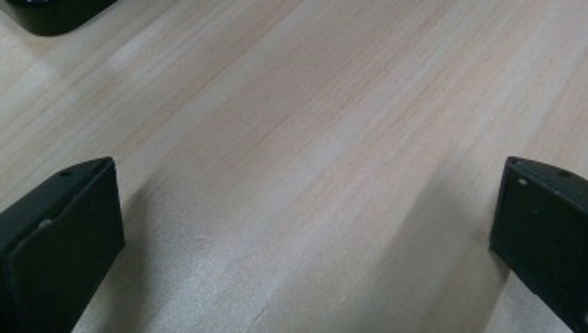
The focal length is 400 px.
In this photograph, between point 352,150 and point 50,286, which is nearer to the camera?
point 50,286

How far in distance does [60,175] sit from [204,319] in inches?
1.77

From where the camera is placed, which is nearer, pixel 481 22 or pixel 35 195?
pixel 35 195

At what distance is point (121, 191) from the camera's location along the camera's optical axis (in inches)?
4.01

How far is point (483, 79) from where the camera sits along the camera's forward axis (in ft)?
0.41

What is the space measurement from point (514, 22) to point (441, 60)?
3.2 cm

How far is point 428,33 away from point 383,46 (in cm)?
1.7

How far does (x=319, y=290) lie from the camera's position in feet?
0.31

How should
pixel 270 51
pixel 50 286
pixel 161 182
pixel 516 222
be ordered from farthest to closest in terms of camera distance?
1. pixel 270 51
2. pixel 161 182
3. pixel 516 222
4. pixel 50 286

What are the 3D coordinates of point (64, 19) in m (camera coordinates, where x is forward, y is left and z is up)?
(0.118, 0.072, 0.047)

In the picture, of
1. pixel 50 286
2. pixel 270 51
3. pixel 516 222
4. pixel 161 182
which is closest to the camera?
pixel 50 286

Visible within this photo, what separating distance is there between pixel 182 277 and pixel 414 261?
2.21 inches

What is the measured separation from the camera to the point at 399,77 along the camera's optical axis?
0.403ft

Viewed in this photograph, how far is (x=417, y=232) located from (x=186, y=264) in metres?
0.06

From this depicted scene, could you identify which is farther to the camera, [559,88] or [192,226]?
[559,88]

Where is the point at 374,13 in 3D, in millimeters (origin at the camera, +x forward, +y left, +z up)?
(133, -27, 52)

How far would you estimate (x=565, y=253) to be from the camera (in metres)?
0.07

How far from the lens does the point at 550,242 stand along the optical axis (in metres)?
0.08

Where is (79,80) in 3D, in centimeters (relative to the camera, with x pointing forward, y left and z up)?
(11.5, 6.5, 2.6)

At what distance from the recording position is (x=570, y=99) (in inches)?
4.82

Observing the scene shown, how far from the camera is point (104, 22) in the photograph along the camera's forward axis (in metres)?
0.12

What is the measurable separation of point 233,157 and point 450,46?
7.9 centimetres

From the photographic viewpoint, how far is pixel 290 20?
0.13 meters
